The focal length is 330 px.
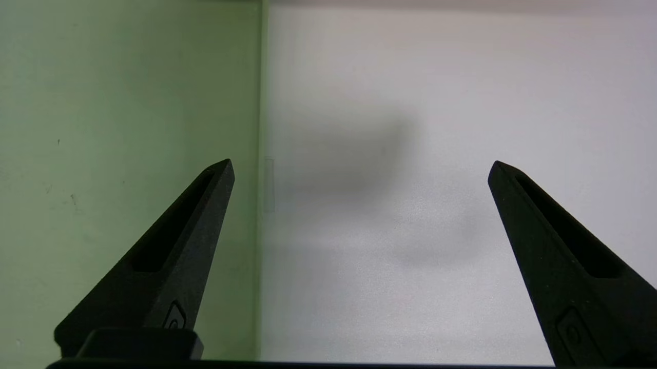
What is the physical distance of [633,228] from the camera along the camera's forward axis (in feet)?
0.656

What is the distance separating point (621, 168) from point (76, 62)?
319 millimetres

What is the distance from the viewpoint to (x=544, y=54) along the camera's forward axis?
7.50 inches

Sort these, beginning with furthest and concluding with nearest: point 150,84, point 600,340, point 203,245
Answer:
point 150,84, point 203,245, point 600,340

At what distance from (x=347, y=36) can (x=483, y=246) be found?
0.477ft

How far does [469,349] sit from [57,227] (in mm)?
252

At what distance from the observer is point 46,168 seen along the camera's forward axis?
0.184m

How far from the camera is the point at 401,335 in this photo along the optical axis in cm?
20.0

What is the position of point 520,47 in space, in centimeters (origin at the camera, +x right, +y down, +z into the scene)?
(10.9, -8.0, 19.0)

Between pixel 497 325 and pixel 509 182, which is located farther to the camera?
pixel 497 325

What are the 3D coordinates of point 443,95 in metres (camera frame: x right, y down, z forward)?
(0.064, -0.053, 0.190)

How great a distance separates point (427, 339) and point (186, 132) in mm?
186

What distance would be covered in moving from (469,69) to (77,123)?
8.76 inches

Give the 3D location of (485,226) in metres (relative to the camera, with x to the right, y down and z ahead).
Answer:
(0.092, 0.024, 0.197)

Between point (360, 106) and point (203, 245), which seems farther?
point (360, 106)

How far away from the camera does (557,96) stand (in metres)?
0.193

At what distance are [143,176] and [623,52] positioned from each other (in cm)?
28.5

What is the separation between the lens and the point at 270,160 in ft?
0.620

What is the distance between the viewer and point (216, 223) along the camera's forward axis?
0.338 feet

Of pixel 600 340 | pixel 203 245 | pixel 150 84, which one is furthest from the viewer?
pixel 150 84

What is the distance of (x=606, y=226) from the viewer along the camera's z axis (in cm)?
19.9

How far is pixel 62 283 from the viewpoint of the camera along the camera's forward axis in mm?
189
